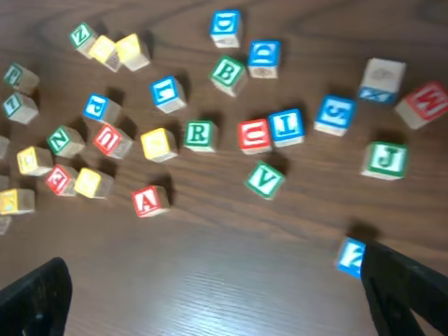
(1) Which would be the incorrect pick if the instruction was 'take the one on the right in this view', the blue-faced cube located at (263, 57) or the yellow block located at (90, 178)?
Solution: the yellow block
(2) Which direction, right or left, would the blue block located at (351, 257) need to go to end up on the other side of the yellow block located at (90, 178) as seen by the camera?
Solution: left
(3) If the blue-faced cube located at (263, 57) is nudged a bit to the right in the camera view, does the horizontal gap between it and the blue block located at (351, 257) shrink?
Solution: yes
(4) In a NumPy image array indexed as img[row, col] with row 0 at the top, is the row index of the blue-faced cube located at (263, 57) larger than that of the yellow block located at (90, 178)?
Solution: no
